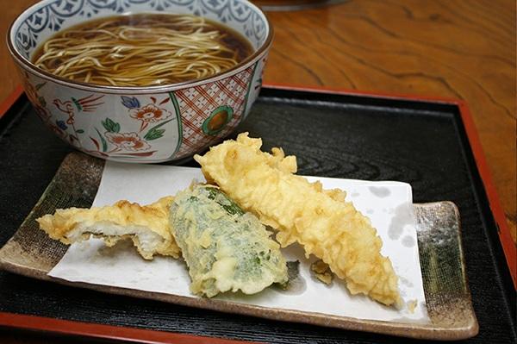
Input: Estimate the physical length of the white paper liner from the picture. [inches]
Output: 6.9 inches
